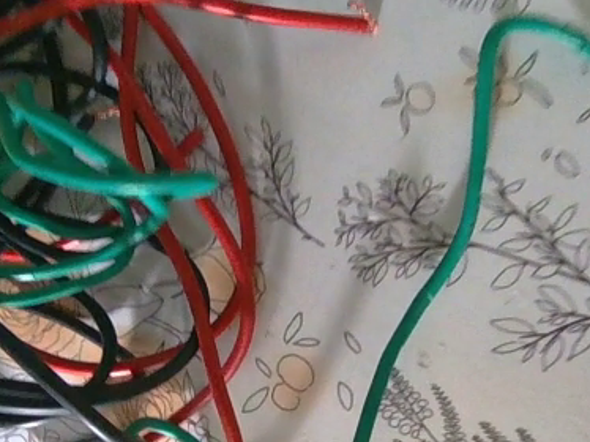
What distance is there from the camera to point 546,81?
0.119 m

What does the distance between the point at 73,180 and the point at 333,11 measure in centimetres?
6.3

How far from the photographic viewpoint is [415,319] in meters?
0.128

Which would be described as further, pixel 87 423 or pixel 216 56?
pixel 216 56

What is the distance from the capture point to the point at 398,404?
0.130 meters

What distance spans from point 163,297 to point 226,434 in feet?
0.118

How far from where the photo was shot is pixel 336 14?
0.129m

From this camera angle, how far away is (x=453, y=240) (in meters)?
0.125

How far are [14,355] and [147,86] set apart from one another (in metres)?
0.066

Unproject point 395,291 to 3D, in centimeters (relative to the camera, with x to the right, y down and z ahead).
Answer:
(2.1, 1.5, 12.9)

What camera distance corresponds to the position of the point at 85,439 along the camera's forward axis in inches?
6.00

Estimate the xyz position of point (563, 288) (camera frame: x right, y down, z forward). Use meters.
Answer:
(0.052, 0.013, 0.120)

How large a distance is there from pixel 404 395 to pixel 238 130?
0.068 meters

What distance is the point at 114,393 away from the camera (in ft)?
0.402

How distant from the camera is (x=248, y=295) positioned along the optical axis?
13.5cm

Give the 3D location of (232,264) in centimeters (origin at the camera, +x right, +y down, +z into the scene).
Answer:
(-1.4, 1.0, 13.4)

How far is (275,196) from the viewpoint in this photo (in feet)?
0.445
